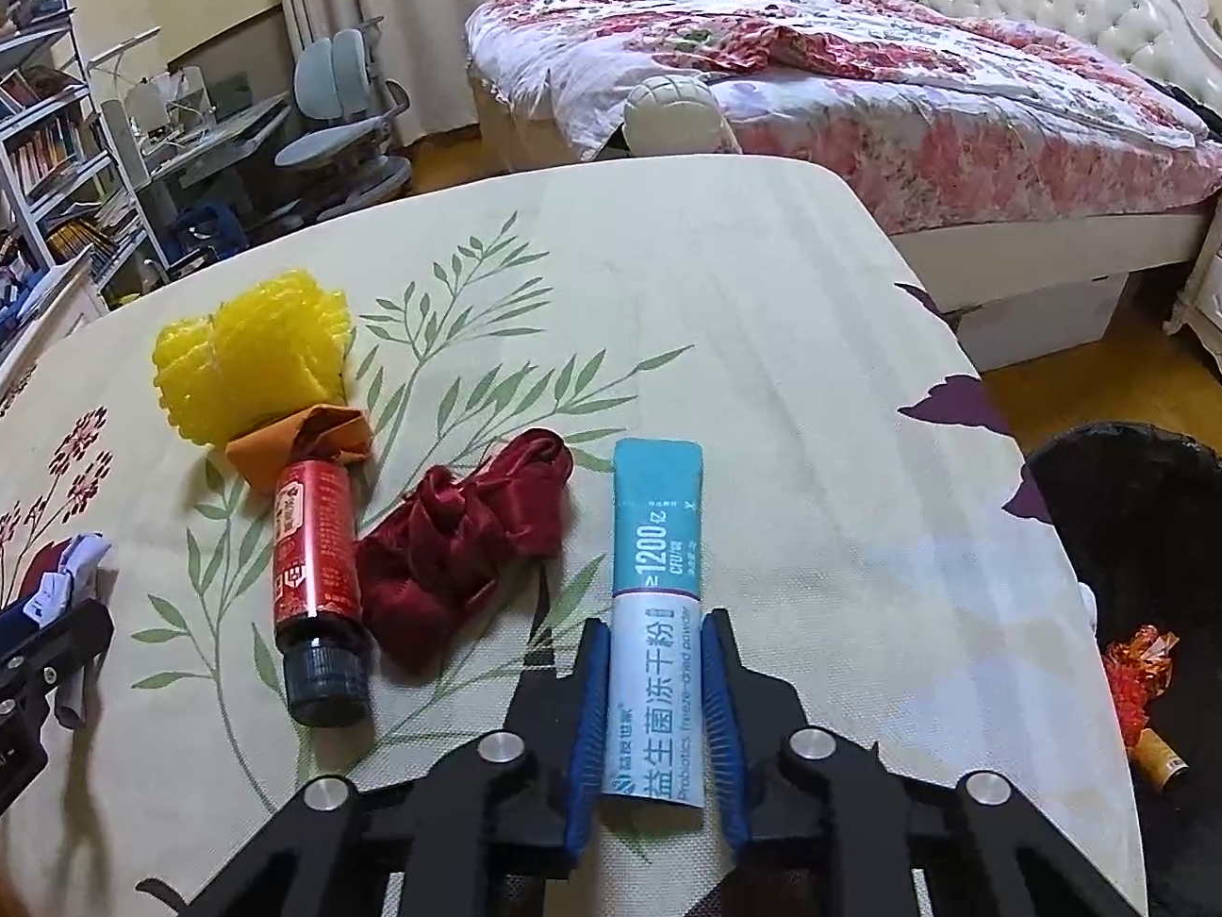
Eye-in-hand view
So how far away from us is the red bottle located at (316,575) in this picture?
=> 11.7 centimetres
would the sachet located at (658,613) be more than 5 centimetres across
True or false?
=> false
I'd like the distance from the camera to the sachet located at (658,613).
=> 12.1 centimetres
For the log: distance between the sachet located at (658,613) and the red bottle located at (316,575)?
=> 7.9 centimetres
